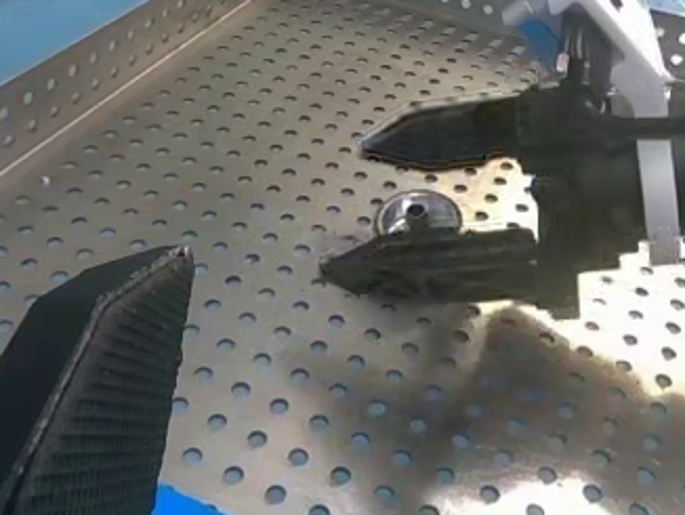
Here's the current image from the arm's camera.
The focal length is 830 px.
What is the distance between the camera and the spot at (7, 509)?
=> The depth is 2.4 in.
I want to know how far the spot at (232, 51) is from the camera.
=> Roughly 18.1 in from the viewpoint.
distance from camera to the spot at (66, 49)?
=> The camera is 14.6 in from the spot at (66, 49).
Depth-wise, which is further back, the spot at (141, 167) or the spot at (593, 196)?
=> The spot at (141, 167) is the more distant one.
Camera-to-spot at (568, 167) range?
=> It's roughly 10.6 in from the lens.
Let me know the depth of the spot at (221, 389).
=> 11.1 in, roughly.
